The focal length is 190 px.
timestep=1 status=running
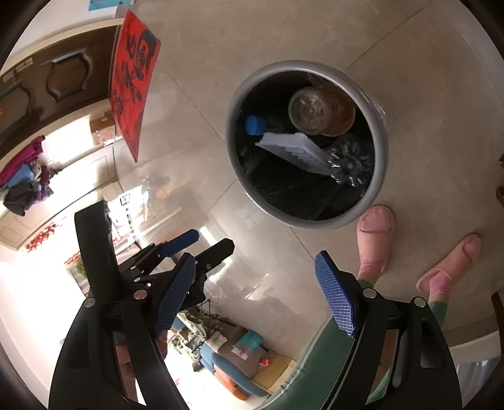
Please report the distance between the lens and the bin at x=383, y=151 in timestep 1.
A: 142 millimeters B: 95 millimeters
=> A
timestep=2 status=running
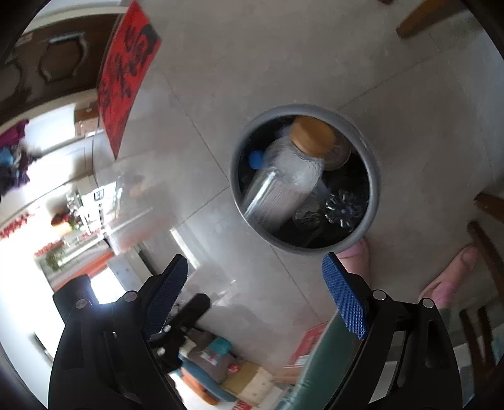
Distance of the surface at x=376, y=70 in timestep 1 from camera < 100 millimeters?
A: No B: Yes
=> A
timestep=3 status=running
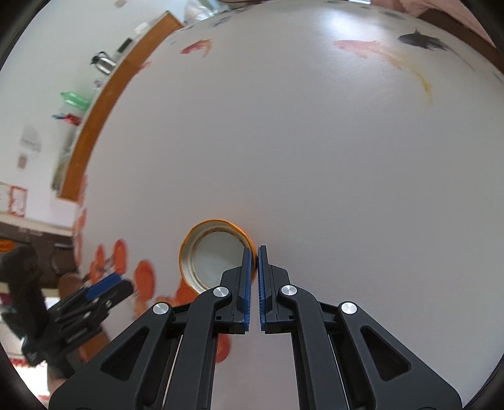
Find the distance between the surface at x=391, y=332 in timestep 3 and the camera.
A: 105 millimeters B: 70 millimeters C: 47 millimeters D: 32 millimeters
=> A
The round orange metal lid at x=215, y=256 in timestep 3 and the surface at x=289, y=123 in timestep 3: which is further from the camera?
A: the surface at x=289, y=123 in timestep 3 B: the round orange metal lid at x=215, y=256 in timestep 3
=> A
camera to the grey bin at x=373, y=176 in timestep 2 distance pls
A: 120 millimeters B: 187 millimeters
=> B
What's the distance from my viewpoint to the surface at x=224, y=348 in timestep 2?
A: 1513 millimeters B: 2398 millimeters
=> A
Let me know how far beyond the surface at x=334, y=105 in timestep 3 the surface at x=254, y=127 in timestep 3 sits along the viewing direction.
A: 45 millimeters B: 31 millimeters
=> B
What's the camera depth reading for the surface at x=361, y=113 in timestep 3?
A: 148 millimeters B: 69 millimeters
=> A
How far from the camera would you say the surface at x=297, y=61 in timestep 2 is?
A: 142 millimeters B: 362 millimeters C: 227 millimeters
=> B
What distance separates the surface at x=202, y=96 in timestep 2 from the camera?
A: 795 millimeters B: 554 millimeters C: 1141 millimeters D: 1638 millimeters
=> B
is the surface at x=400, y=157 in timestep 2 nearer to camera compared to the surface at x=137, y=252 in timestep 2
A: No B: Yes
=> B
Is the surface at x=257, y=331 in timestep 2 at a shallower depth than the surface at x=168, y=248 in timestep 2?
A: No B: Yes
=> B
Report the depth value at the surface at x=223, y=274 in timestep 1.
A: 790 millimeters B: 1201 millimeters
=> B
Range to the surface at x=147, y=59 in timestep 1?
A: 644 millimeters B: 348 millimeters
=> A
